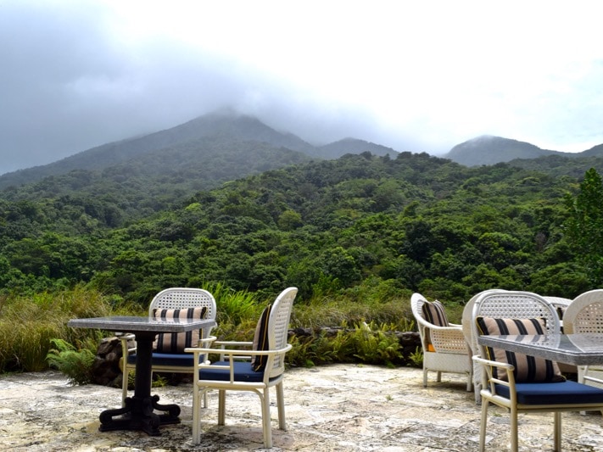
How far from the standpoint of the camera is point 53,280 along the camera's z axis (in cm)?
2689

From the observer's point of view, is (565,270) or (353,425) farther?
(565,270)

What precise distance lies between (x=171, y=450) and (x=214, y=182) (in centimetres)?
5697

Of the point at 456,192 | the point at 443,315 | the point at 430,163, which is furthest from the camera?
the point at 430,163

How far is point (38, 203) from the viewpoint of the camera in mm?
39505

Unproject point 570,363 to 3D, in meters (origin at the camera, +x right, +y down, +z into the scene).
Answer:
(1.08, 0.55, 2.31)

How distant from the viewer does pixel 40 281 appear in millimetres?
26140

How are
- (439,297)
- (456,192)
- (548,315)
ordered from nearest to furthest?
(548,315)
(439,297)
(456,192)

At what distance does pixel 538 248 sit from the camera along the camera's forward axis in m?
25.8

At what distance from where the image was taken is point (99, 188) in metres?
53.7

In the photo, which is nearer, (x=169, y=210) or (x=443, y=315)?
(x=443, y=315)

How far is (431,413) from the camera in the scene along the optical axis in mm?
4480

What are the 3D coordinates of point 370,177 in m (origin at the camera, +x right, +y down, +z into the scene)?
(5.77, -4.06, 48.26)

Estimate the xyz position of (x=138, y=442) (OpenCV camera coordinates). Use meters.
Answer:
(-1.00, 1.32, 3.51)

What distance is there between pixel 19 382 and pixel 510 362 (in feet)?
15.7

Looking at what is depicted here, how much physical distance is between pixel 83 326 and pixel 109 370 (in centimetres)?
213

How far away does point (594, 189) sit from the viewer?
1316cm

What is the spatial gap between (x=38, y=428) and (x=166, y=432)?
86 centimetres

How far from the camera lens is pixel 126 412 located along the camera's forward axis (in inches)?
153

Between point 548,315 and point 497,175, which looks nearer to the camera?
point 548,315

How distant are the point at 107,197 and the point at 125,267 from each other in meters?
21.4

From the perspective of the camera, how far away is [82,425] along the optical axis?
391cm

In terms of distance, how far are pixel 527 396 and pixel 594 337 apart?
1.87 ft
